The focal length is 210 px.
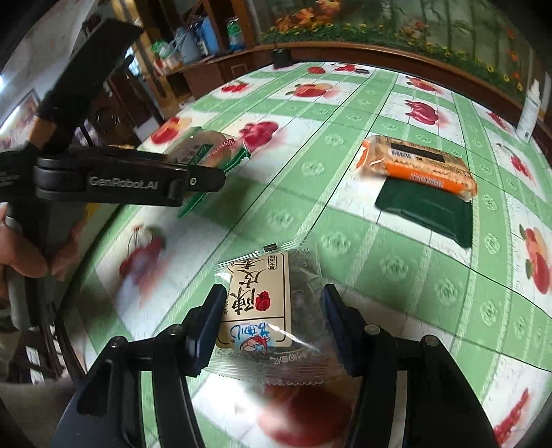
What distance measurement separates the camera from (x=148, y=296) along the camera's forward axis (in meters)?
0.16

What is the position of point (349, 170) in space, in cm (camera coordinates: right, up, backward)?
(7.4, 6.1, -19.3)

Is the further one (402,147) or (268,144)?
(268,144)

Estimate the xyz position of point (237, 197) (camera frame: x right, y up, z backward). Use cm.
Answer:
(-3.5, 3.4, -20.2)

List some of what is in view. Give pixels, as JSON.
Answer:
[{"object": "clear wrapper", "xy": [273, 310]}]

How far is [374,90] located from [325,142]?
0.706 feet

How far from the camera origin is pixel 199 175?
0.430ft

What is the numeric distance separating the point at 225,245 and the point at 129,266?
0.11 metres

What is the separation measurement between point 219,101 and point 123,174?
0.40 metres

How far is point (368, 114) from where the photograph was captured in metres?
0.25

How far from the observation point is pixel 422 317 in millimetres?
110

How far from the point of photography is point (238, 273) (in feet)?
0.37

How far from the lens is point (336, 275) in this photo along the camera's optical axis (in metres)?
0.14

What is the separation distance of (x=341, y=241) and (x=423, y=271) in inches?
2.72

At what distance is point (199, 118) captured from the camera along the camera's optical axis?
1.130 ft

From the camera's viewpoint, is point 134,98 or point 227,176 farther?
point 134,98

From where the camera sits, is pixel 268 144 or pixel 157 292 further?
pixel 268 144

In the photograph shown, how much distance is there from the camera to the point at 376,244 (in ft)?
0.48
